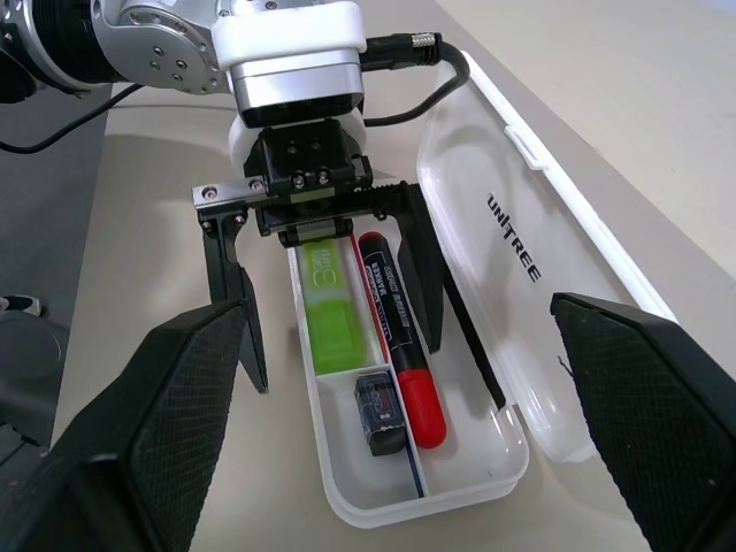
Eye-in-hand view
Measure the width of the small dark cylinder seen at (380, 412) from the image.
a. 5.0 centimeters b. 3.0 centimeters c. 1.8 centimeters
c. 1.8 centimeters
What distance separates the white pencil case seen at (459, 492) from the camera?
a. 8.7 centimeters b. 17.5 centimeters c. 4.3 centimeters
b. 17.5 centimeters
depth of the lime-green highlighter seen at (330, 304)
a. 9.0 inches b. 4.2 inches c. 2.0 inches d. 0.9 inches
a. 9.0 inches
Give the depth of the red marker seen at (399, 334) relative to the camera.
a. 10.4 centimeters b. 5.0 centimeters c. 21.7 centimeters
c. 21.7 centimeters
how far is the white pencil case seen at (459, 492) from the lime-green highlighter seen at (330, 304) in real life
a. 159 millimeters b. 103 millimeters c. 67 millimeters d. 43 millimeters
b. 103 millimeters
